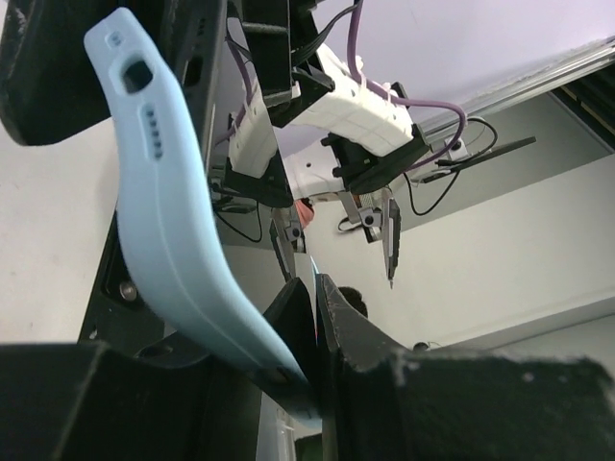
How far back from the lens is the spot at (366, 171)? Somewhere near 19.4 inches.
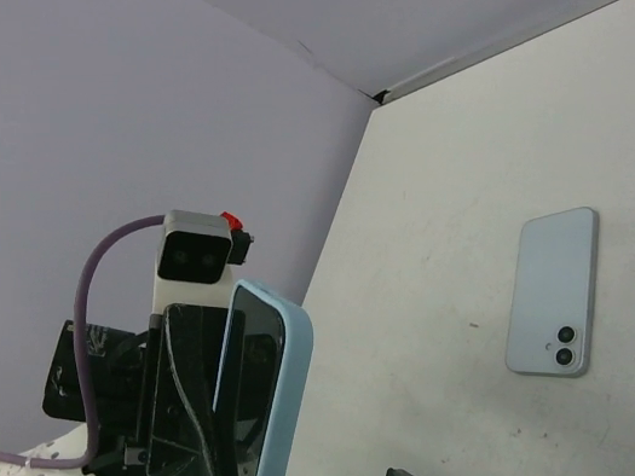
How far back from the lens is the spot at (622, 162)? Somewhere near 14.2 inches.
